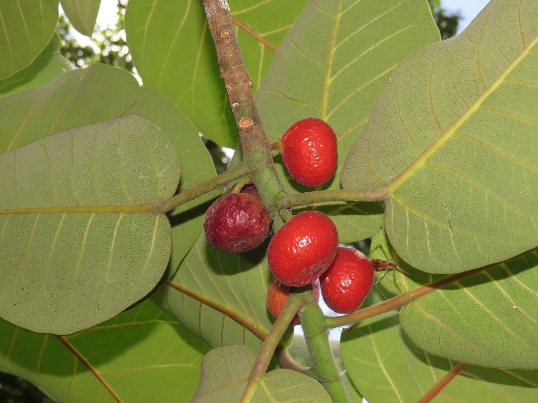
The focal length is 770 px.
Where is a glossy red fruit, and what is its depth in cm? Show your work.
Position in the image: (303, 248)
Edges: (279, 279), (327, 216)
Apparent span = sqrt((327 - 279)^2 + (279 - 216)^2) = 79 px
True span ≈ 2.1 cm
Depth = focal length * true span / apparent span = 770 * 2.1 / 79 = 20.5 cm
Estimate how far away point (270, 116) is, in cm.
25.9
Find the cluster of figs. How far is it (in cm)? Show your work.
Position in the image: (299, 233)
Edges: (279, 140), (336, 311)
Apparent span = sqrt((336 - 279)^2 + (311 - 140)^2) = 180 px
True span ≈ 5.0 cm
Depth = focal length * true span / apparent span = 770 * 5.0 / 180 = 21.4 cm
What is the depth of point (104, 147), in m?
0.239
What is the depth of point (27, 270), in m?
0.240
